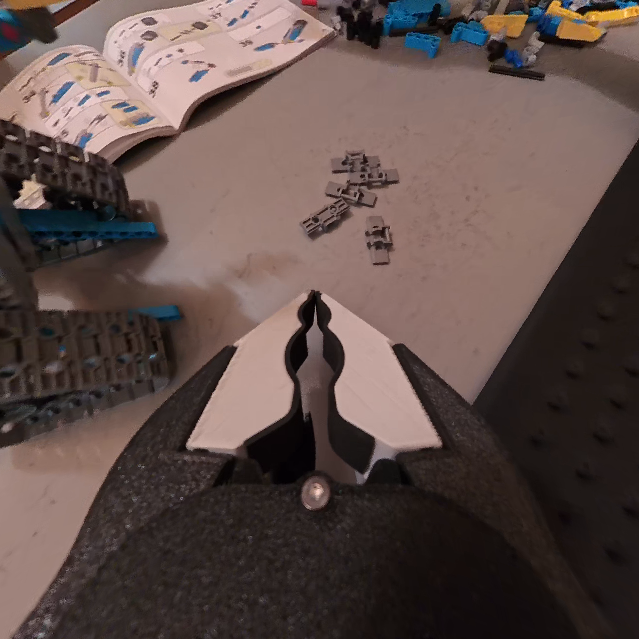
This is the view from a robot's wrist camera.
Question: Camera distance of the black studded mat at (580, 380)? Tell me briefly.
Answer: Around 14.5cm.

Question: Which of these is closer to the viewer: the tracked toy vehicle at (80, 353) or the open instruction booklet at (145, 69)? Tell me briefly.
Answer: Closer: the tracked toy vehicle

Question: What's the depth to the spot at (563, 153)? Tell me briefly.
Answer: Approximately 21.6cm.

